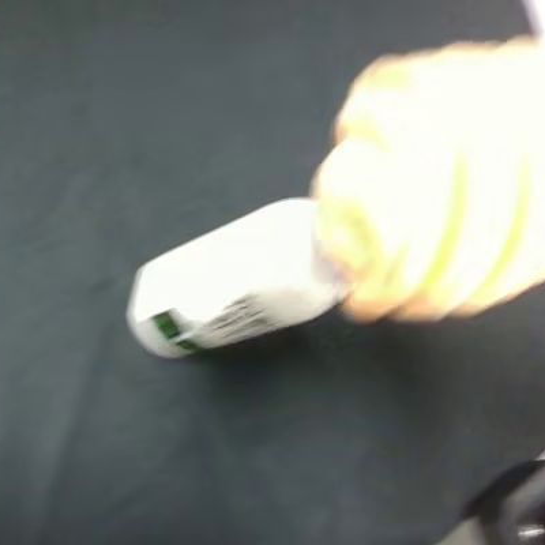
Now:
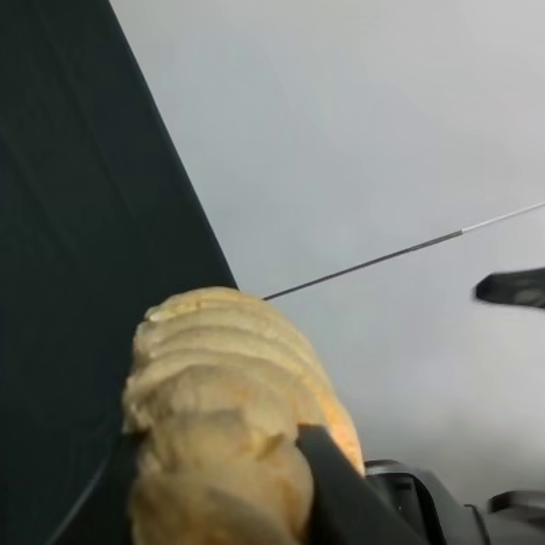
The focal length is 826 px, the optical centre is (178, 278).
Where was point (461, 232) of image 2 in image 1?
out of view
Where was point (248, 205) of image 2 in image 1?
out of view
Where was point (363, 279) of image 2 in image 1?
out of view
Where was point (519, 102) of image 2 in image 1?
out of view
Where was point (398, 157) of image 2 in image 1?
out of view
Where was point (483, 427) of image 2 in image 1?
out of view
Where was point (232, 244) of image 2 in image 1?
out of view
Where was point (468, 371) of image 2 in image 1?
out of view
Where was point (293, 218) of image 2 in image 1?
out of view
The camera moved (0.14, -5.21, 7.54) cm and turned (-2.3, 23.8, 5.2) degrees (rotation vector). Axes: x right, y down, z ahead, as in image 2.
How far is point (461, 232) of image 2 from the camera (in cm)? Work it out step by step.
Match in image 1: out of view, so can't triangulate
Estimated depth ≈ 73.0 cm
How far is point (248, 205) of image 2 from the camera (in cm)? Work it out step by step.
Match in image 1: out of view, so can't triangulate
Estimated depth ≈ 80.4 cm
